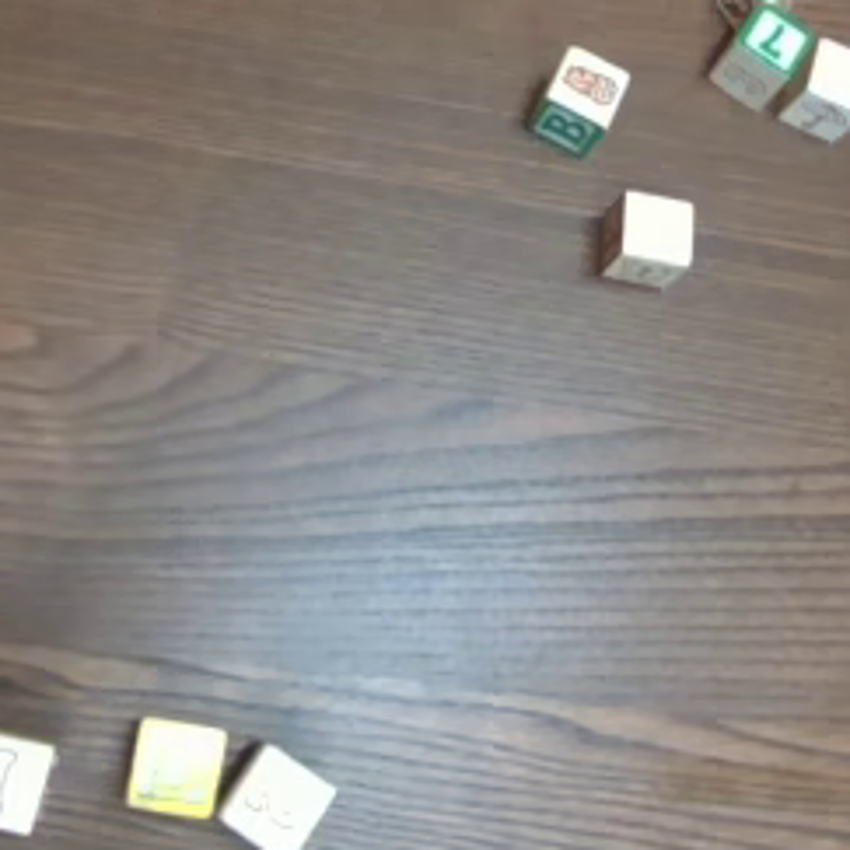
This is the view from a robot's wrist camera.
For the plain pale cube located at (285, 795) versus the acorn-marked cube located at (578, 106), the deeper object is the acorn-marked cube.
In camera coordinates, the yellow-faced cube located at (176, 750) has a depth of 39.0 centimetres.
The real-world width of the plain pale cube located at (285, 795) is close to 3.1 centimetres.
